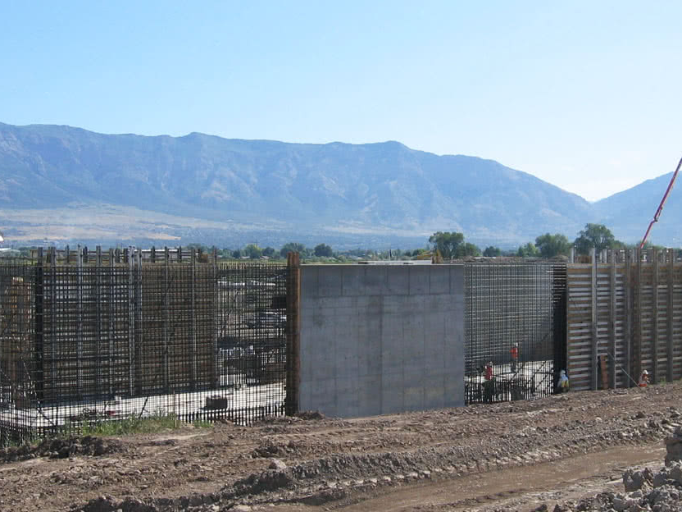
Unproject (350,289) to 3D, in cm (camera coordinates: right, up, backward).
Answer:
(20, -72, -1858)

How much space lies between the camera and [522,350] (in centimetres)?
2296

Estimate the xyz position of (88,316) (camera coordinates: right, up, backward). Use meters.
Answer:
(-4.43, -1.06, -15.00)

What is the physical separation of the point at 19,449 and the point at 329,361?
283 inches

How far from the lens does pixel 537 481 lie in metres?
11.4

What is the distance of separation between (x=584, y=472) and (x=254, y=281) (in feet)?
25.9

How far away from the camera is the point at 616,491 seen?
10.6 meters

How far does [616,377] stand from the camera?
79.5ft

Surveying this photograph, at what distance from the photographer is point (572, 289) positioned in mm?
23309

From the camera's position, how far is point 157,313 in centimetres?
1611

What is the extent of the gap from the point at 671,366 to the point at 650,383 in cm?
130

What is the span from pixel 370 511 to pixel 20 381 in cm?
747

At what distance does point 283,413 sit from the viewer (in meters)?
17.6

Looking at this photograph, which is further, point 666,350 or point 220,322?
point 666,350

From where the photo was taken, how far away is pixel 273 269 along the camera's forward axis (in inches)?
701

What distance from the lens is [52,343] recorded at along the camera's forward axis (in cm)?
1449

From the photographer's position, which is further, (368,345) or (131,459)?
(368,345)

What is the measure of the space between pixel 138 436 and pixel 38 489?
342cm

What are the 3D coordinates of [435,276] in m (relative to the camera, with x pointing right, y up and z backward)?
(2.19, -0.49, -20.03)

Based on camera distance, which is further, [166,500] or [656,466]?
[656,466]

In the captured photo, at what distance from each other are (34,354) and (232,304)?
406 centimetres

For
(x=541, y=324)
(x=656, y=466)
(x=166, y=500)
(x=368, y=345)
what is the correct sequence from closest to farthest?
(x=166, y=500) → (x=656, y=466) → (x=368, y=345) → (x=541, y=324)

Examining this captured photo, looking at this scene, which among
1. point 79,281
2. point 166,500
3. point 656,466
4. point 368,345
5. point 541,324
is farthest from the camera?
point 541,324
